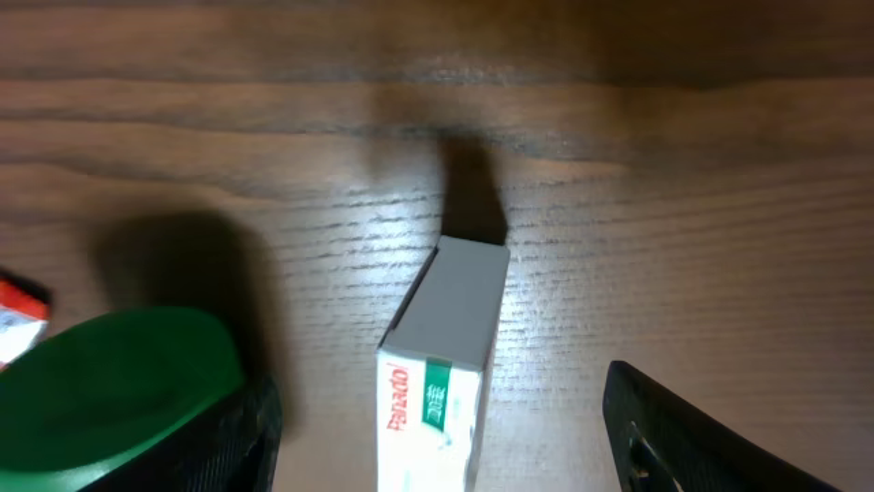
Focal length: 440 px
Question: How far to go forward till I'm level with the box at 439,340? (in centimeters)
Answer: ~0.6 cm

